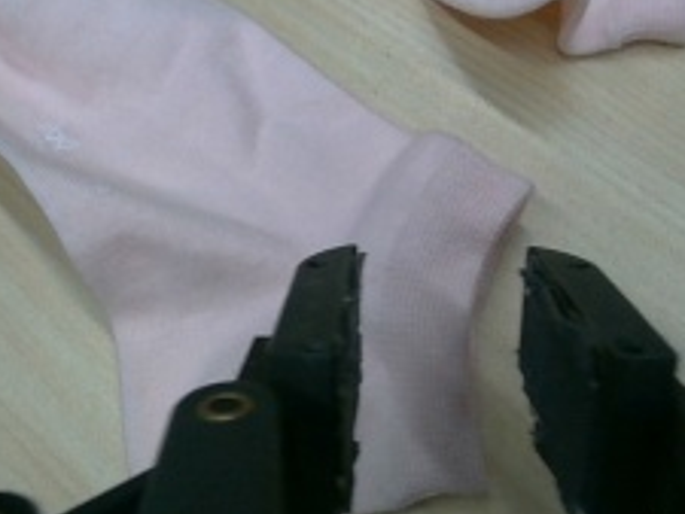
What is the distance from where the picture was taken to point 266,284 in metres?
0.143

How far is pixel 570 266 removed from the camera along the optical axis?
0.094 m

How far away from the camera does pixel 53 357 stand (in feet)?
0.499

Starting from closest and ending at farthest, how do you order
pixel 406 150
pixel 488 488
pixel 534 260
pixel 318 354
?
1. pixel 318 354
2. pixel 534 260
3. pixel 488 488
4. pixel 406 150

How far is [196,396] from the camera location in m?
0.072

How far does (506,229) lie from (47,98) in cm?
11.8

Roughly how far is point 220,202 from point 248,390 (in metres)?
0.087

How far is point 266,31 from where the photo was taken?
17.1 cm

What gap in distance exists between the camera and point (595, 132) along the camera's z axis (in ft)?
0.478

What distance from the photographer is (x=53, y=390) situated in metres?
0.149

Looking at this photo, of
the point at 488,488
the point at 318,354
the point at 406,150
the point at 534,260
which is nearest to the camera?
the point at 318,354

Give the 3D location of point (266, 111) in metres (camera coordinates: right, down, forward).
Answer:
(-0.018, -0.035, 0.160)

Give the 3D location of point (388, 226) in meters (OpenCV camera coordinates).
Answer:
(0.010, -0.006, 0.137)

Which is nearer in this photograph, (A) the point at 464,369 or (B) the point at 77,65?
(A) the point at 464,369

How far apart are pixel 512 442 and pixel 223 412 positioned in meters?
0.076

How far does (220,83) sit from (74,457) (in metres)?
0.092

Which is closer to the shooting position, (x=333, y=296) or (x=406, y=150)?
(x=333, y=296)

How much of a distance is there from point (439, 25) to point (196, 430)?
0.417 feet

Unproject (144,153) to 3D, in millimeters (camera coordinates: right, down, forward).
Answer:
(-47, -25, 161)

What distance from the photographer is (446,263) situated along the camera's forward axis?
0.440 ft

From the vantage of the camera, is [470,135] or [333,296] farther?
[470,135]

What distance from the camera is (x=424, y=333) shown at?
0.439ft

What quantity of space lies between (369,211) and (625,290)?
56mm
